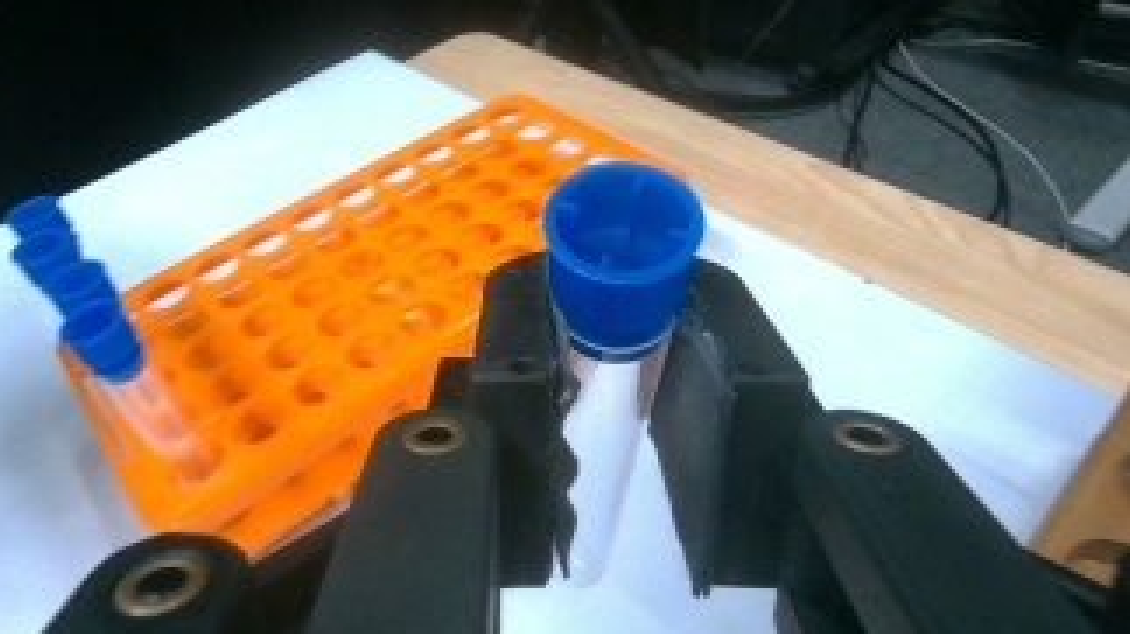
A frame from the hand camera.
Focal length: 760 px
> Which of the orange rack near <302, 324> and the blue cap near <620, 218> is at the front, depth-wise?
the blue cap
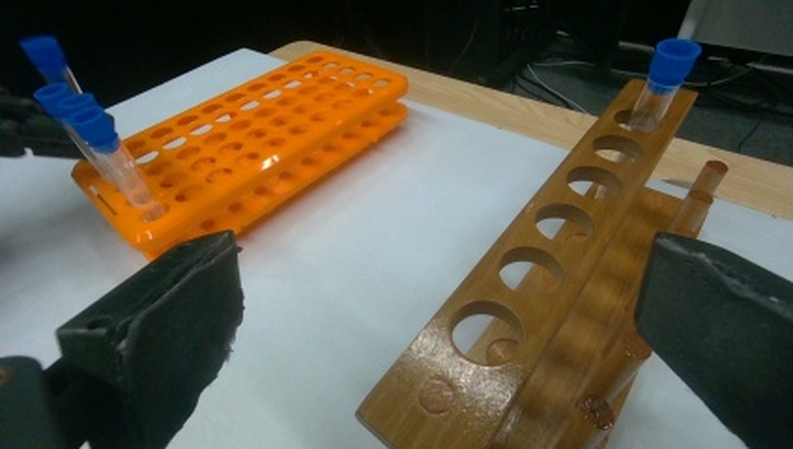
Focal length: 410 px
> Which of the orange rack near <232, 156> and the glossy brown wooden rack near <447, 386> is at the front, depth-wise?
the glossy brown wooden rack
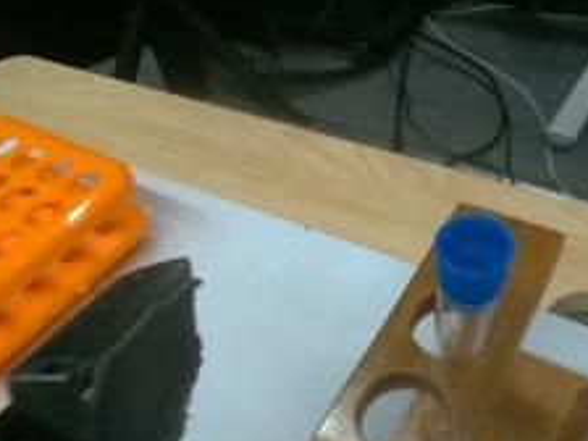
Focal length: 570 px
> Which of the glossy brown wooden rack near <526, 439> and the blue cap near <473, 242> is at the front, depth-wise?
the blue cap
